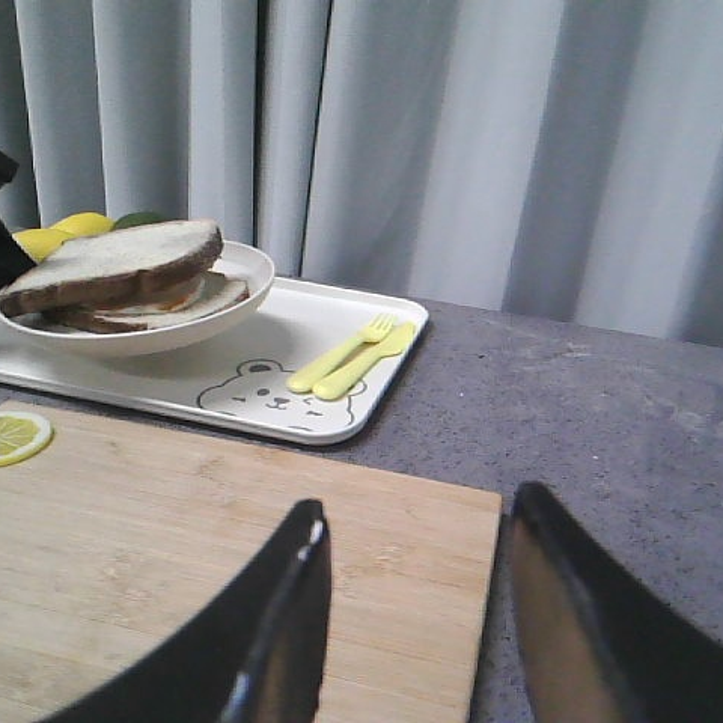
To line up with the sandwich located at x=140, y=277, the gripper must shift left.
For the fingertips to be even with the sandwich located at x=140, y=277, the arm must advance 394 mm.
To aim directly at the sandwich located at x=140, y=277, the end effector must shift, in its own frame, down.
